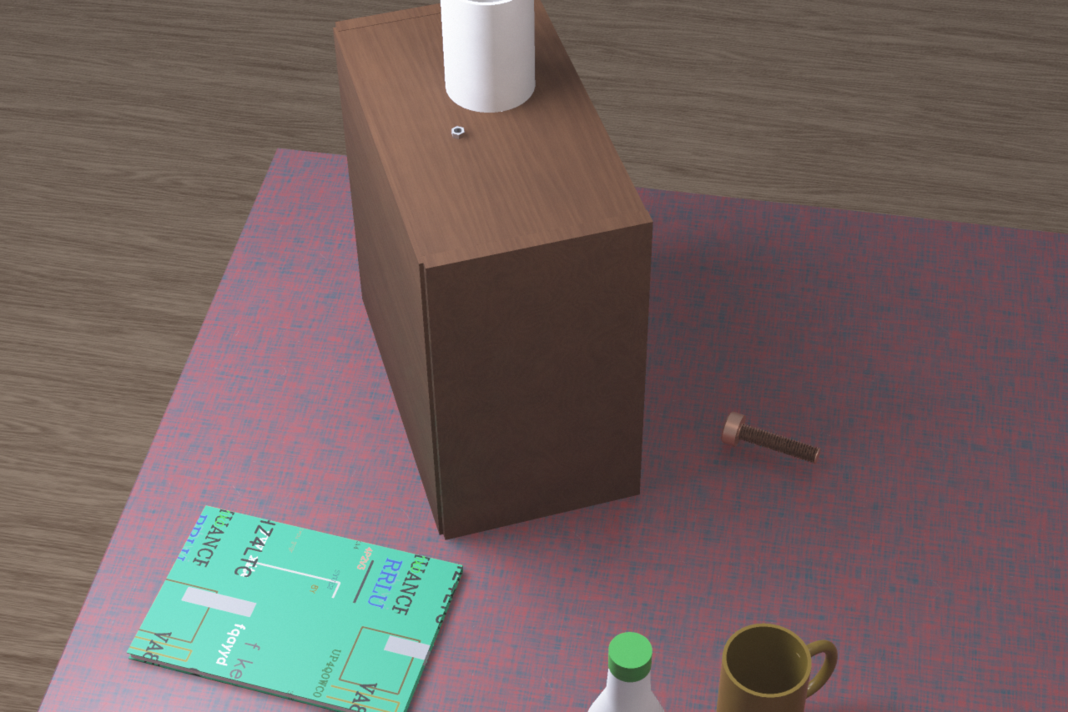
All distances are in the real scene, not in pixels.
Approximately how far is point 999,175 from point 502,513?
5.650ft

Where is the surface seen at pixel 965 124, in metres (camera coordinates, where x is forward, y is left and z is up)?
(3.177, -0.743, 0.399)

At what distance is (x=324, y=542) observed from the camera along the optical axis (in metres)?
1.617

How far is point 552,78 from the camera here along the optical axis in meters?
1.551

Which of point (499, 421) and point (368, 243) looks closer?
point (499, 421)

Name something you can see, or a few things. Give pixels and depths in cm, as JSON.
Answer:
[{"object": "book", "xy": [298, 614], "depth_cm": 156.4}, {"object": "mug", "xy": [770, 670], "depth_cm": 148.0}]

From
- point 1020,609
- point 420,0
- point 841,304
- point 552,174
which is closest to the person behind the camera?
point 552,174

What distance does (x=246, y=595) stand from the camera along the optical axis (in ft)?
5.176

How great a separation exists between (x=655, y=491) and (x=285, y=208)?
53.7 cm

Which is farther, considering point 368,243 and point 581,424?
point 368,243

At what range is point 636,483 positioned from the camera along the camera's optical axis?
1.650 meters

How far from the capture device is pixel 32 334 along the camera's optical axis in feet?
9.339

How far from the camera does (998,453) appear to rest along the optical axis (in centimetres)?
169.3

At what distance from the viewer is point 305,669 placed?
5.001 ft

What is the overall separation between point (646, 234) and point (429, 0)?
83.11 inches

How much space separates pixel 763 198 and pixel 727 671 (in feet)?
5.671

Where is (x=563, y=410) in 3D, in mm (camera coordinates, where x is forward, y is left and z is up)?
(1552, -25, -46)

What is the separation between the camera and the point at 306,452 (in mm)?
1702
